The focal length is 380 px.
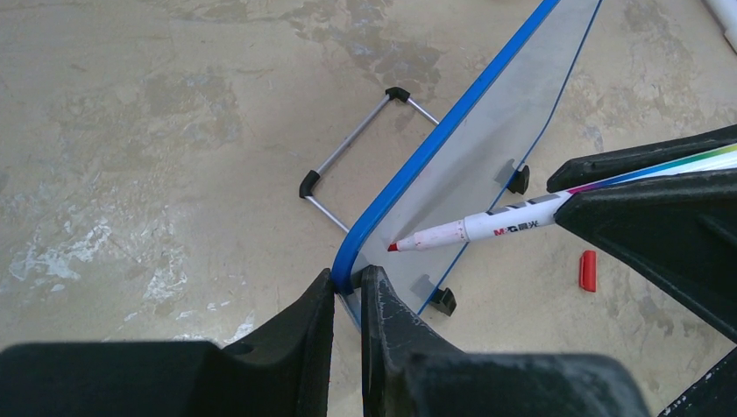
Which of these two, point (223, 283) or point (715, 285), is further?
point (223, 283)

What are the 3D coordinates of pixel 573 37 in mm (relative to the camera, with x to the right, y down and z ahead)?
(145, -121, 262)

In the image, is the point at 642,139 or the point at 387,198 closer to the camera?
the point at 387,198

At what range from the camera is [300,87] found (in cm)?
36.5

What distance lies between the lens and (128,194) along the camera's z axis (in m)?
0.304

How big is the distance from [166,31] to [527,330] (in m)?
0.438

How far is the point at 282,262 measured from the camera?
0.318m

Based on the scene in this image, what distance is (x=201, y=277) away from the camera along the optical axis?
0.300m

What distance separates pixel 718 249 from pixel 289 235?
27.7cm

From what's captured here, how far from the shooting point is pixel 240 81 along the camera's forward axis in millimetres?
352

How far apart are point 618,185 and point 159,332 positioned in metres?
0.306

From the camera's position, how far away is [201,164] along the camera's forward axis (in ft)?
1.063

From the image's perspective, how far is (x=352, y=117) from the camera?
369 millimetres

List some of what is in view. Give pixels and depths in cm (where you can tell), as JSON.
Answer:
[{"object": "board", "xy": [471, 164]}, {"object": "white marker", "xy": [488, 227], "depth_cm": 13.0}]

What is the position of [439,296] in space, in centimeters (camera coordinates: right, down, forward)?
(6.0, 7.5, 31.8)

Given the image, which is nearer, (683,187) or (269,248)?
(683,187)

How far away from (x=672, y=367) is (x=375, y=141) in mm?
382

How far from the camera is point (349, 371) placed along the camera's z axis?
0.137ft
